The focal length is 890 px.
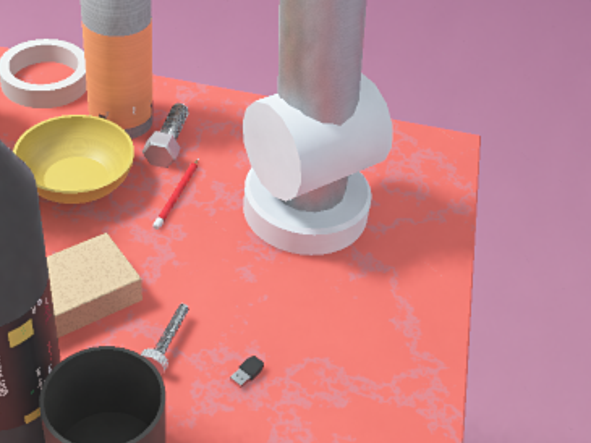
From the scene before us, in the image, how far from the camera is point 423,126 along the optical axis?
98.8 cm

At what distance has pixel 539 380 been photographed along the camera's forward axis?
68.22 inches

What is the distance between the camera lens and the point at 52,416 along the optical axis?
2.074 feet

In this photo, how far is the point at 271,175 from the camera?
0.796 m

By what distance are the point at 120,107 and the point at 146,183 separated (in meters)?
0.084

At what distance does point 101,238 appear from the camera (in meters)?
0.780

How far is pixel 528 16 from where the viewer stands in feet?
8.781

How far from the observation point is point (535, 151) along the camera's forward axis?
7.311 feet

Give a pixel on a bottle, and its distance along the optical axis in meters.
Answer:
(119, 37), 0.834 meters

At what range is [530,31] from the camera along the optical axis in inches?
103.14

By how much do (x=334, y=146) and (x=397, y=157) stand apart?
0.657ft

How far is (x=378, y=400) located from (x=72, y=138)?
0.407 m

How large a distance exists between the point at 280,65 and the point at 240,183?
17.9 centimetres

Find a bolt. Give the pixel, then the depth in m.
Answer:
[165, 340], 0.727 m

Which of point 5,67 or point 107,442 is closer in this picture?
point 107,442

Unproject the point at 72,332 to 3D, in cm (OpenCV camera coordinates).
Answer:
(-18.9, 9.4, 74.2)

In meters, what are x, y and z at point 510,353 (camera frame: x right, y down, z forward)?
(0.418, 0.257, 1.772)
